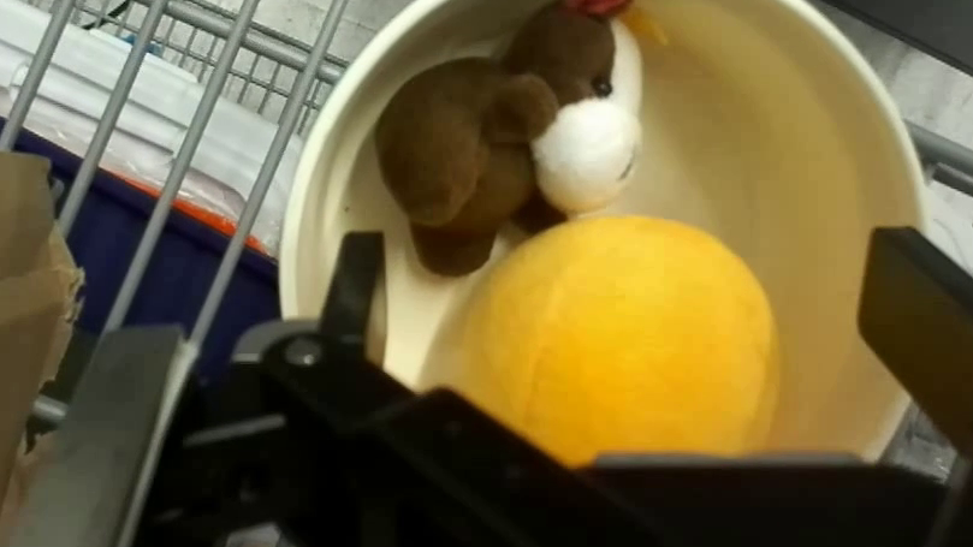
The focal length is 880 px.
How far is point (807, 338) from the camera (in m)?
0.186
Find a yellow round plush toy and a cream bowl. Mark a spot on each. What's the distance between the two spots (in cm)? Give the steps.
Yellow round plush toy: pixel (634, 339), depth ~ 16.3 cm
Cream bowl: pixel (784, 100), depth ~ 18.3 cm
Gap in the image plane ~ 5.7 cm
Depth gap = 18.3 - 16.3 = 2.0 cm
Distance = sqrt(gap in the image plane**2 + depth gap**2) = sqrt(5.7**2 + 2.0**2) = 6.0 cm
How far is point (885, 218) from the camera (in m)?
0.174
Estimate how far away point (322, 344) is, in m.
0.118
